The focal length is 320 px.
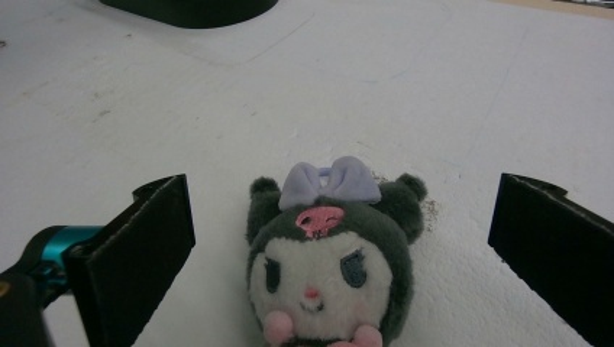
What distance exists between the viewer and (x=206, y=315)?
5.76 inches

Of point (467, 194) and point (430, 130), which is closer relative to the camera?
point (467, 194)

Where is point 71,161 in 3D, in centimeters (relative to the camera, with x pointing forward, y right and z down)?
(22.2, -16.7, -0.8)

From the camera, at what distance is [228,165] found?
20.8 cm

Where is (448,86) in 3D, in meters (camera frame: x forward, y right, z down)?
(0.246, 0.111, -0.068)

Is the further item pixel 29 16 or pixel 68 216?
pixel 29 16

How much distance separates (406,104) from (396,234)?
0.147 m

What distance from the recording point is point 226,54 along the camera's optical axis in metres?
0.305

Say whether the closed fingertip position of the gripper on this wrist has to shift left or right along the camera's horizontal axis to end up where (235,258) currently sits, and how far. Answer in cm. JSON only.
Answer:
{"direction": "left", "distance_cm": 4.6}

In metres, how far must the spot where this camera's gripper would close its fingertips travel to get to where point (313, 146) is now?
0.104

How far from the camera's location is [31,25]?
1.285ft

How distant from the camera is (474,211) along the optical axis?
0.171 m

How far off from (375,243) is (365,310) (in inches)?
0.84

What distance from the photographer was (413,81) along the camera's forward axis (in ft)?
0.830

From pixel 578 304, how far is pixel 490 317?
0.082m

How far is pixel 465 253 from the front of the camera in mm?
157

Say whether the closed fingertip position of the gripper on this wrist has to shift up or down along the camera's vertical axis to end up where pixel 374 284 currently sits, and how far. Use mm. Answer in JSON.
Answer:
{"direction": "down", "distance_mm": 28}

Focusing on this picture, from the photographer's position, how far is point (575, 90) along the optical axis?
0.757 feet

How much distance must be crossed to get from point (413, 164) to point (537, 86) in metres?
0.131

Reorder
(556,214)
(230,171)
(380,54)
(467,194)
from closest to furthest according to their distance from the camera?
1. (556,214)
2. (467,194)
3. (230,171)
4. (380,54)

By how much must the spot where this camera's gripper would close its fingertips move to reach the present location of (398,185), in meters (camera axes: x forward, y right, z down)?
(0.036, 0.035, -0.001)

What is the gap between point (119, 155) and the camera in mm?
223

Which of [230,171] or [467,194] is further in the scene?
[230,171]

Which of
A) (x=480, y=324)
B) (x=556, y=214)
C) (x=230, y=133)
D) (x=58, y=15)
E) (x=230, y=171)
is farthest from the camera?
(x=58, y=15)

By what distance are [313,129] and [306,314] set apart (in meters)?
0.148

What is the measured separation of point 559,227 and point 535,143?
16.3cm

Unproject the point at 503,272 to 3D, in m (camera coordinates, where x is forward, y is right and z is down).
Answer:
(0.149, 0.094, 0.048)
